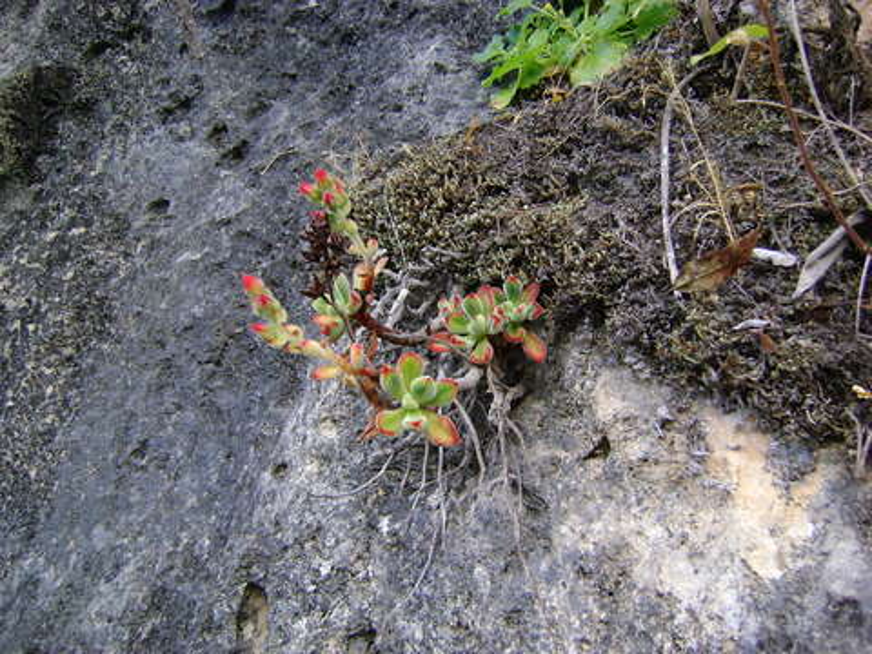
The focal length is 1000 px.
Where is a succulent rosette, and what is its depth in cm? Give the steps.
Location: (491, 322)
Endpoints: (433, 335), (542, 311)
Span in pixels = √((542 - 433)² + (335 - 311)²) = 112 px
Actual span ≈ 5.8 cm
Depth = focal length · actual span / span in pixels = 1000 · 5.8 / 112 = 51.8 cm
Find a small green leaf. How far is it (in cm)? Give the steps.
Location: (733, 40)
Endpoints: (691, 60), (765, 28)
Span in pixels = √((765 - 691)² + (60 - 28)²) = 81 px
Actual span ≈ 4.4 cm
Depth = focal length · actual span / span in pixels = 1000 · 4.4 / 81 = 54.3 cm
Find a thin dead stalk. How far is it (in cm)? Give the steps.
Location: (665, 171)
Endpoints: (669, 280), (678, 82)
Span in pixels = √((678 - 669)² + (280 - 82)²) = 198 px
Actual span ≈ 11.1 cm
Depth = focal length · actual span / span in pixels = 1000 · 11.1 / 198 = 56.1 cm
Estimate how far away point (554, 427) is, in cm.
51.9
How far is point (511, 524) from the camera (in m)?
0.501
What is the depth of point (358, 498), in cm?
54.7
